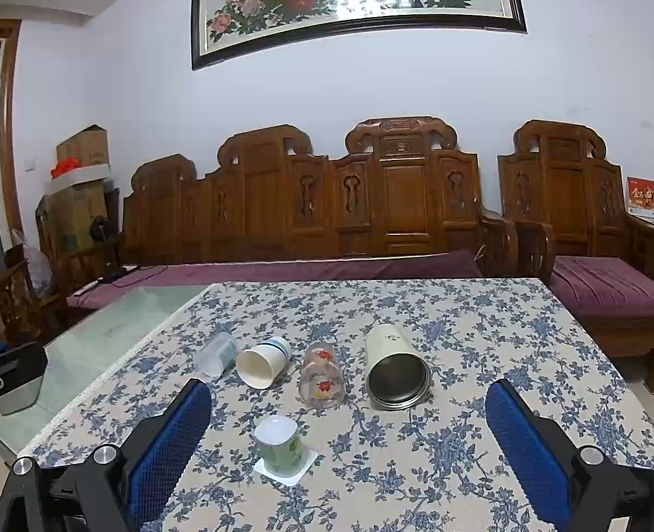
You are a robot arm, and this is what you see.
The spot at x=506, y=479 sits 29 cm from the camera.
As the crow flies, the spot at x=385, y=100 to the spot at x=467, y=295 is 112 cm.
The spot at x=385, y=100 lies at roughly 148 cm from the camera.
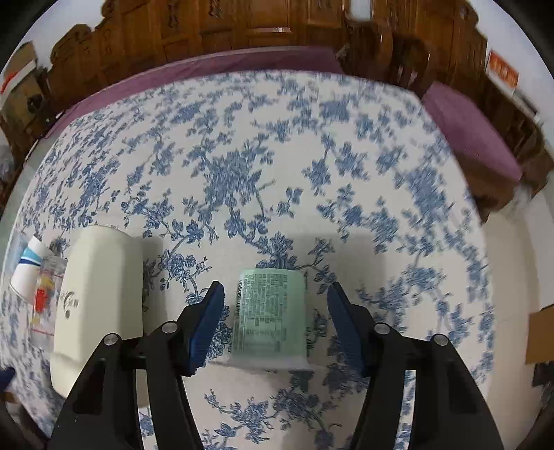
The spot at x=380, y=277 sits 17 cm from the camera.
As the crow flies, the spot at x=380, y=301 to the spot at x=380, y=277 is 2 cm.
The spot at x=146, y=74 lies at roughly 69 cm from the camera.
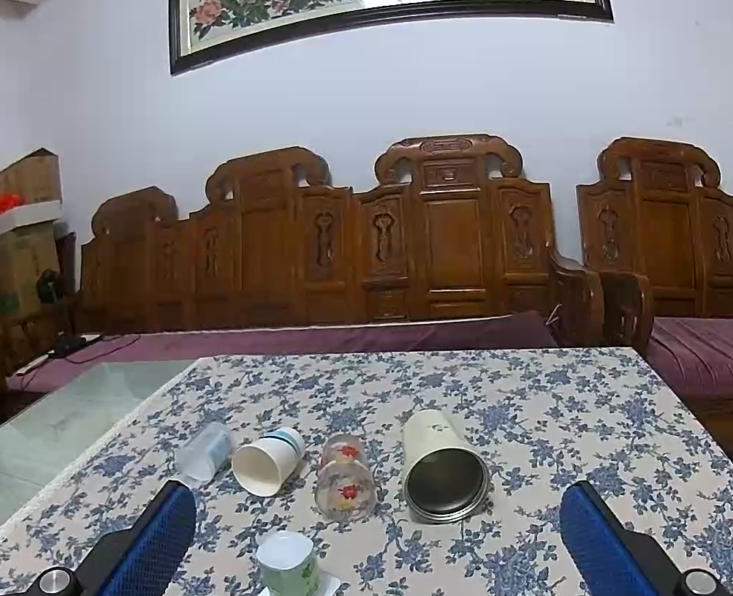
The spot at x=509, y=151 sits 148 cm from the camera.
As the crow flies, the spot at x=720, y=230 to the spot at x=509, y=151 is 86 cm.
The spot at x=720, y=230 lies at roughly 129 cm from the camera.
